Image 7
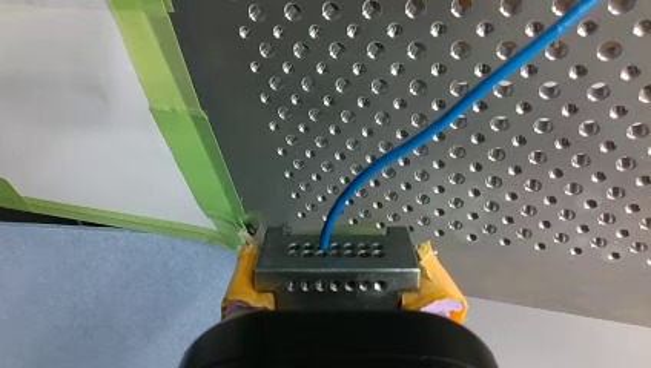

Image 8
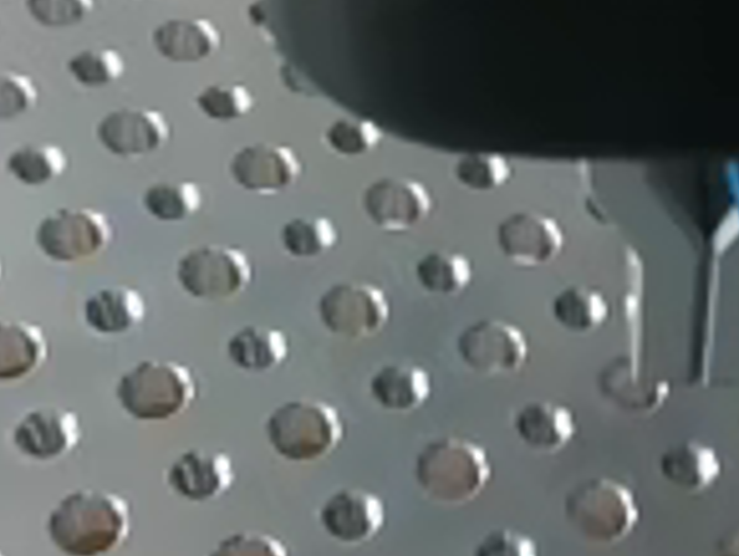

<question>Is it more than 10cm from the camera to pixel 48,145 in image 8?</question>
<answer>Yes.</answer>
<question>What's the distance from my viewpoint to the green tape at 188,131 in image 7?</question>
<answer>That's 32cm.</answer>
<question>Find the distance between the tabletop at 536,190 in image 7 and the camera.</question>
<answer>Depth: 26cm.</answer>
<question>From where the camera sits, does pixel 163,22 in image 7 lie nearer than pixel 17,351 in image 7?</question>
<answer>Yes.</answer>
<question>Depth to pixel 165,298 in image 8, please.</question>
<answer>Roughly 22cm from the viewpoint.</answer>
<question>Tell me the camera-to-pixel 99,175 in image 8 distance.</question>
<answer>Estimated at 23cm.</answer>
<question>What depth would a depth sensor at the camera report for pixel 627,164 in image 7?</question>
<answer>It's 23cm away.</answer>
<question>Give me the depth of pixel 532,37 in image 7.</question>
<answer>20cm.</answer>
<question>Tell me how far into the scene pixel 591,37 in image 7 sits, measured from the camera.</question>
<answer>Maybe 19cm.</answer>
